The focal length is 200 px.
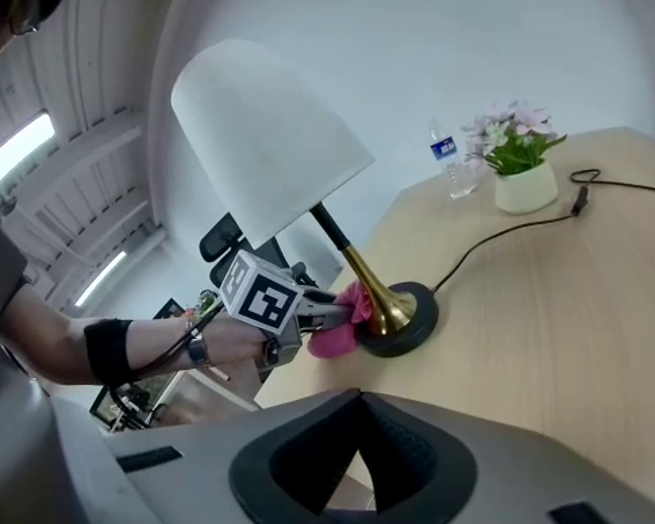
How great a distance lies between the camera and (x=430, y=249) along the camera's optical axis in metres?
0.394

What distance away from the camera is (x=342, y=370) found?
289 mm

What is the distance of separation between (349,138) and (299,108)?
0.160 ft

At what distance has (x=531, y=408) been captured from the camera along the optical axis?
0.303 feet

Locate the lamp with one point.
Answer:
(270, 131)

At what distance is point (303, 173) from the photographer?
153mm

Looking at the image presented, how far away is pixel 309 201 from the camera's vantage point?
0.153 m

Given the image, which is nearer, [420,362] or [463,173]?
[420,362]

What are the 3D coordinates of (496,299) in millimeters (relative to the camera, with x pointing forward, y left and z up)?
(204, -217, -43)

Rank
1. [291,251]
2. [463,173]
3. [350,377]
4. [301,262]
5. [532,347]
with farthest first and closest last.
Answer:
[291,251] > [301,262] > [463,173] > [350,377] > [532,347]

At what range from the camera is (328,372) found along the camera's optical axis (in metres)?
0.305

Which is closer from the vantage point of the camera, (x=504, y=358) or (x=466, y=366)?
(x=504, y=358)

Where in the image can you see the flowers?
[517, 153]

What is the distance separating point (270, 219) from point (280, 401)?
1.067 ft

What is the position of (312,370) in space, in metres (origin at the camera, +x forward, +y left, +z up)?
(0.332, 0.031, -0.192)

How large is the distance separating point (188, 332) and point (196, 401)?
3143 mm

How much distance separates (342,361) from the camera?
12.05 inches

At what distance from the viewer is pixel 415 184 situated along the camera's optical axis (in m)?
0.883
